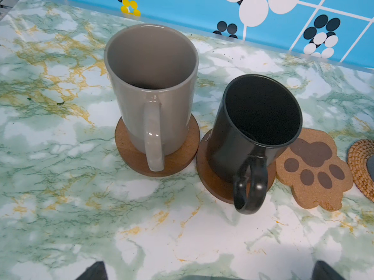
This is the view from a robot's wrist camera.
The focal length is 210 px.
Quick sanity check: is the woven coaster @ column 365, row 177 closer than 20 cm to the end effector tips? Return a boolean.
false

